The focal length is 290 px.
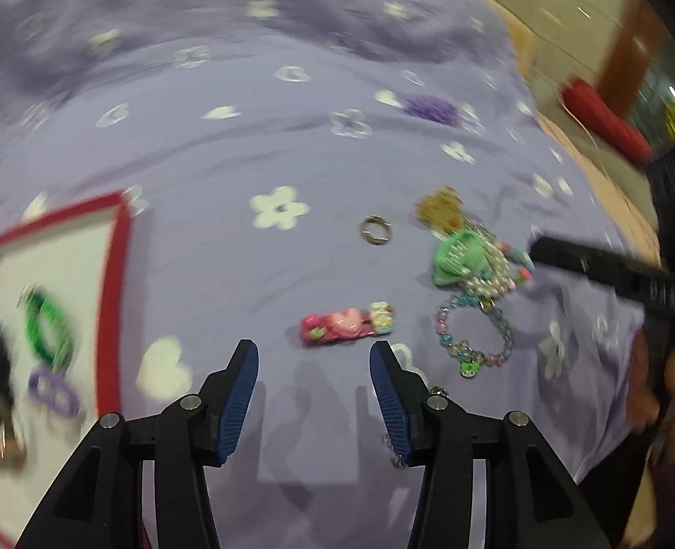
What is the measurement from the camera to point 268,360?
6.20 inches

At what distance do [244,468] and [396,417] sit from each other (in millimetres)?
99

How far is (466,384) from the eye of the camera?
165mm

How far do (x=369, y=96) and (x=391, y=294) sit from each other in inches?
12.37

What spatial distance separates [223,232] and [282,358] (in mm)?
103

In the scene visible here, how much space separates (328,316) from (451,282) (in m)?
0.106

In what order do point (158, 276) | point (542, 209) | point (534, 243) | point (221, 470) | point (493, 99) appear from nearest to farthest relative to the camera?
point (221, 470) < point (534, 243) < point (158, 276) < point (542, 209) < point (493, 99)

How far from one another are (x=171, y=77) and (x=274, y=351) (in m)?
0.368

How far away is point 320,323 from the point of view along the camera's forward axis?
0.164 metres

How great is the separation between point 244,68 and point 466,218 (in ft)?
1.121

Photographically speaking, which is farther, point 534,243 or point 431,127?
point 431,127

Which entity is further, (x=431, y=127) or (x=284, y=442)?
(x=431, y=127)

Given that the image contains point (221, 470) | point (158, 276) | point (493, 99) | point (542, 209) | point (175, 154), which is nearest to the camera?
point (221, 470)

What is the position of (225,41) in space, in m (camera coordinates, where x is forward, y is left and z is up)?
(0.296, 0.154, 0.343)

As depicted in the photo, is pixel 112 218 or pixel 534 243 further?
pixel 112 218

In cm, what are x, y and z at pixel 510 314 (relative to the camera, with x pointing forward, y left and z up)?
(20.3, -14.1, -3.2)

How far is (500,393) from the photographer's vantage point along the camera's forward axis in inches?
6.28

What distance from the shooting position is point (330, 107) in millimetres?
300

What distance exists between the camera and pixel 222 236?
0.197 metres

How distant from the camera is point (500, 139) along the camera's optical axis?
0.471 meters

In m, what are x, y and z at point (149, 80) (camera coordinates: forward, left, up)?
(0.253, 0.240, 0.257)

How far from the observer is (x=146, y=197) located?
0.205 meters

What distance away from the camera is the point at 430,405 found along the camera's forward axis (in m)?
0.073
